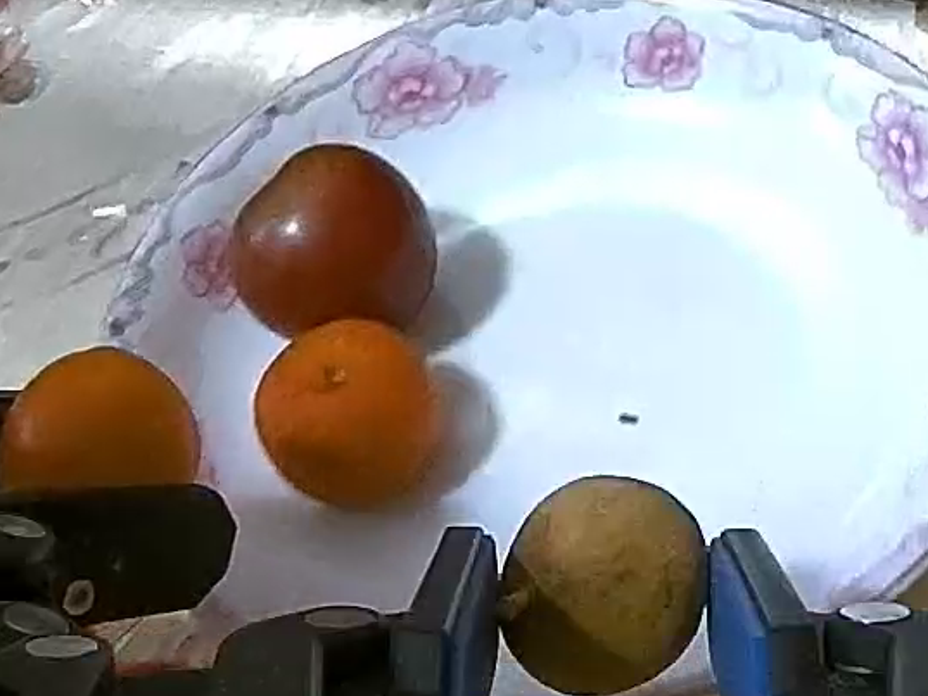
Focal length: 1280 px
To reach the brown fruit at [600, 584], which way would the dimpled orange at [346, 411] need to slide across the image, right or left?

Right

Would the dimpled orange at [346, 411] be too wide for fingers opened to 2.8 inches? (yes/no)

No

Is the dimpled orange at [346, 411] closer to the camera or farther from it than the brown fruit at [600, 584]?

Farther

